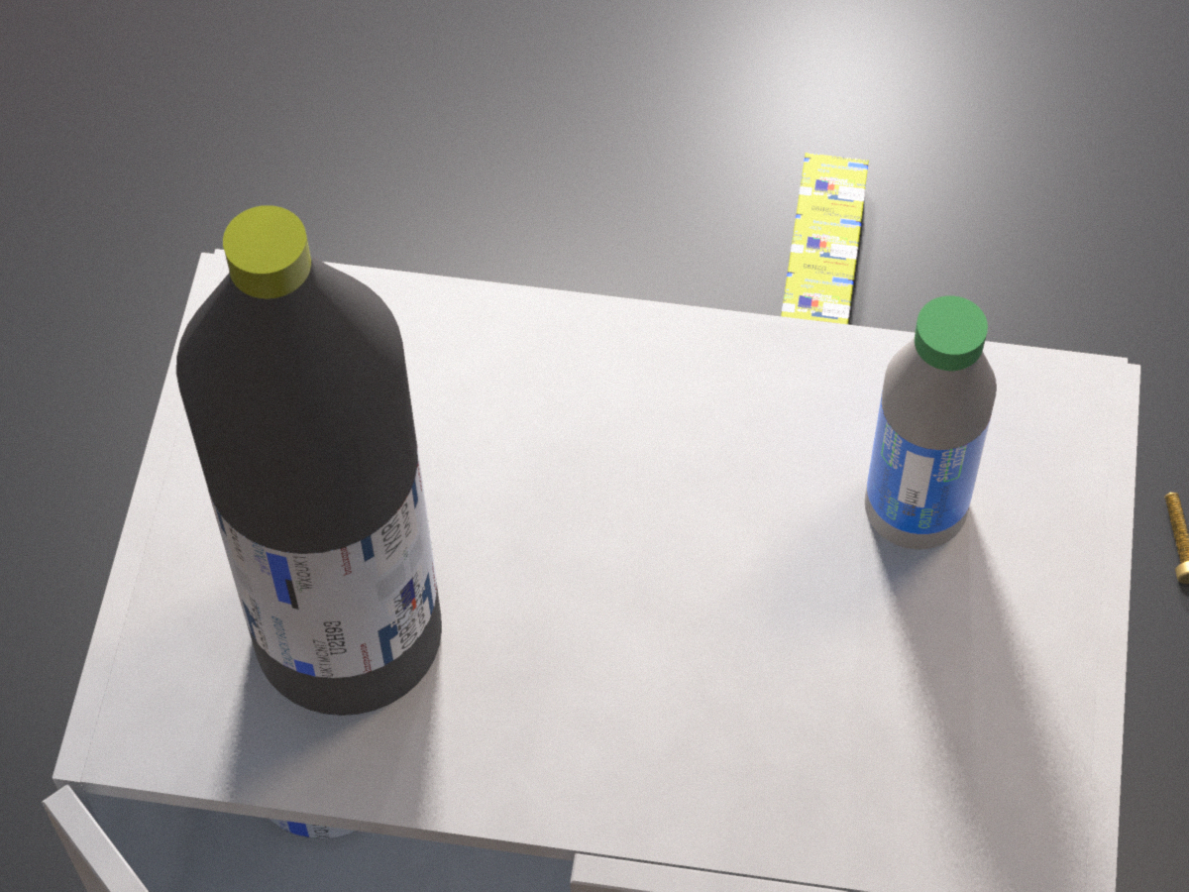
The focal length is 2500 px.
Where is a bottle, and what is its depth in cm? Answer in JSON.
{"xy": [313, 470], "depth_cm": 95.3}
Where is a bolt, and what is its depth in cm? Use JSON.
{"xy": [1179, 535], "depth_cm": 170.8}
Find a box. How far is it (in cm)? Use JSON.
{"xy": [825, 239], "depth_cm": 180.7}
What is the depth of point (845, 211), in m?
1.819
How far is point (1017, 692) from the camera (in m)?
1.143
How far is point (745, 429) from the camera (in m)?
1.217
